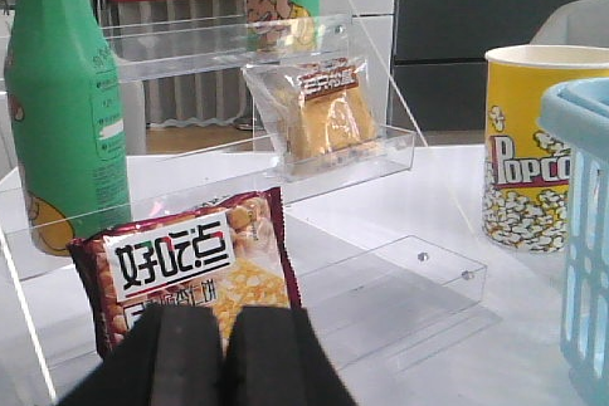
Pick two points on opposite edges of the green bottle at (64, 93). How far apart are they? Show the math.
Real span ≈ 6.5 cm
Edges: (8, 101), (120, 86)
Apparent span = √((120 - 8)² + (101 - 86)²) = 113 px
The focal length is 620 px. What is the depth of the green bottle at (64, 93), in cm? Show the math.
Depth = focal length × real span / apparent span = 620 × 6.5 / 113 = 35.7 cm
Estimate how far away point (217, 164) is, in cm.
89.5
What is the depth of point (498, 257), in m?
0.578
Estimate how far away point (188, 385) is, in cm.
9.1
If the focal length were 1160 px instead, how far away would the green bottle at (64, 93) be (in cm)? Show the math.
Depth = focal length × real span / apparent span = 1160 × 6.5 / 113 = 66.7 cm
